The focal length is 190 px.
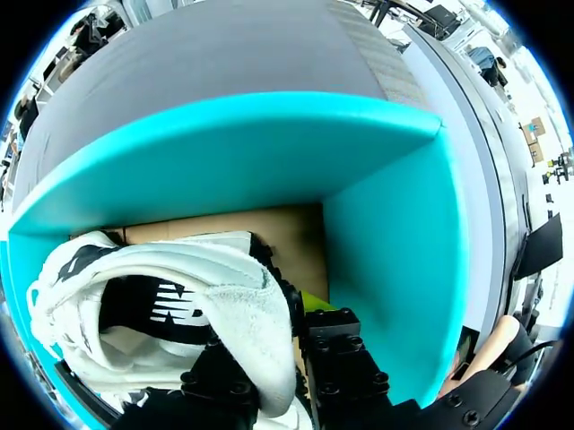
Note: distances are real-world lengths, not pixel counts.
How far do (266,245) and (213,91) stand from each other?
7.51 inches

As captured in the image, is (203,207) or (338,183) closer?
(338,183)

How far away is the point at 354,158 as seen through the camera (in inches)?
2.43

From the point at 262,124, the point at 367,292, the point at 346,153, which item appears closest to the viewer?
the point at 262,124

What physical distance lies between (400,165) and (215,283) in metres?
0.085

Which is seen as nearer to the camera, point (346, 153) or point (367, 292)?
point (346, 153)

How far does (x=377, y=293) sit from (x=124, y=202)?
0.463 feet

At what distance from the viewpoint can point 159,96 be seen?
0.171 m

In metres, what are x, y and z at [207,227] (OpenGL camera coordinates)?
(-0.071, -0.008, -0.161)

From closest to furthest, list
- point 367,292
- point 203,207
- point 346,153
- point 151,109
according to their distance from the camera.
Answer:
point 346,153 < point 367,292 < point 203,207 < point 151,109

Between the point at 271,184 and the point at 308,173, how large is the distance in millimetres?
21

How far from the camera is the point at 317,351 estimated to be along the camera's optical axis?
63mm

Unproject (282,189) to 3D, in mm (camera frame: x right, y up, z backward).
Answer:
(-1, 16, -103)

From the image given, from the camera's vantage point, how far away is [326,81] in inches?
7.66

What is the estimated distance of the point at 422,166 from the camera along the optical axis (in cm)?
4.9

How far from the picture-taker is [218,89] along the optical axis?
17.9 centimetres

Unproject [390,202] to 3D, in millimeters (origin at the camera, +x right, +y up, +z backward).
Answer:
(45, 7, -72)

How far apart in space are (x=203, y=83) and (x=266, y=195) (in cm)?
19.5

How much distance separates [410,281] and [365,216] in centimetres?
4.4

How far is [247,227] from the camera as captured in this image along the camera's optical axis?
16.5 cm

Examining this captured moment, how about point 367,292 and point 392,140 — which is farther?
point 367,292

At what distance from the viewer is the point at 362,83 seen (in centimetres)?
20.1

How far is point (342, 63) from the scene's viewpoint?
203 millimetres
